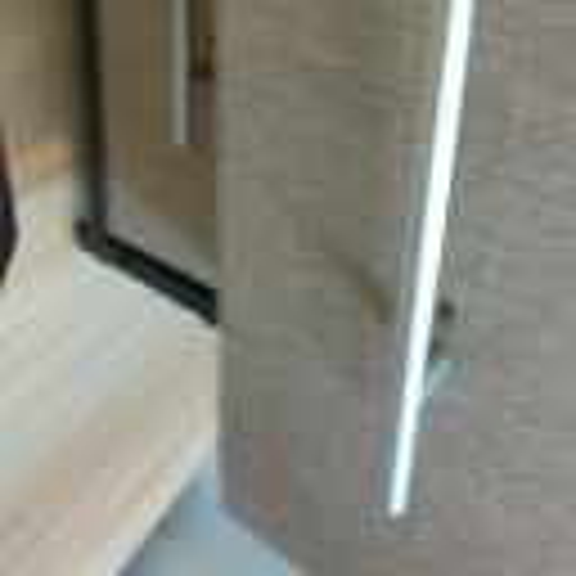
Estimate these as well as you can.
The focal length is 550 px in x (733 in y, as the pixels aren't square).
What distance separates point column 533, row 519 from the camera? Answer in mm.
213 mm, roughly.
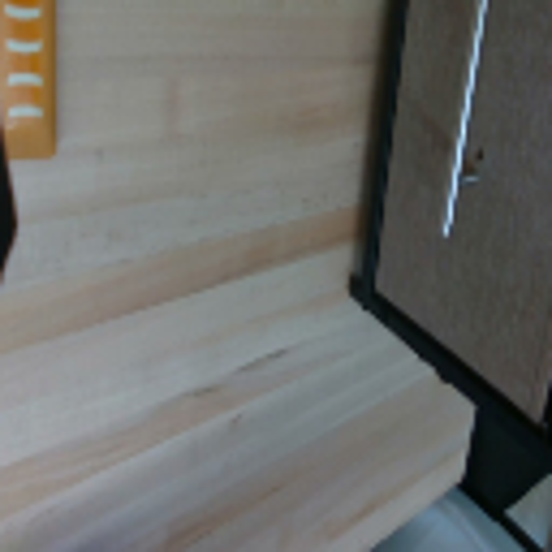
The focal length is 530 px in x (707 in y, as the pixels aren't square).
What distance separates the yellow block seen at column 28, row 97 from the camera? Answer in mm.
350 mm, roughly.
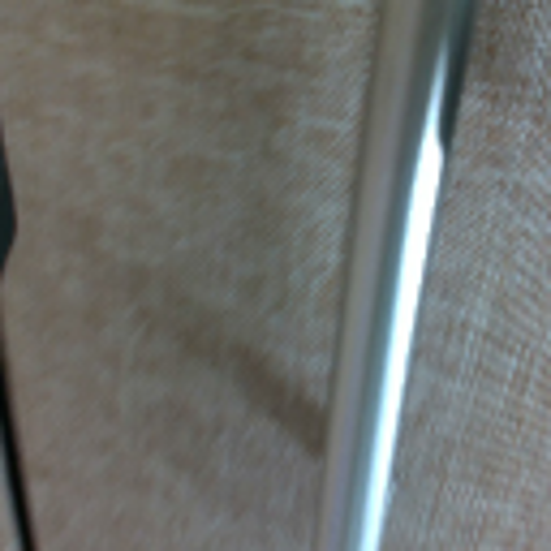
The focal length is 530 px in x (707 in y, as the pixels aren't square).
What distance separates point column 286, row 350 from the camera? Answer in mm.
121 mm, roughly.
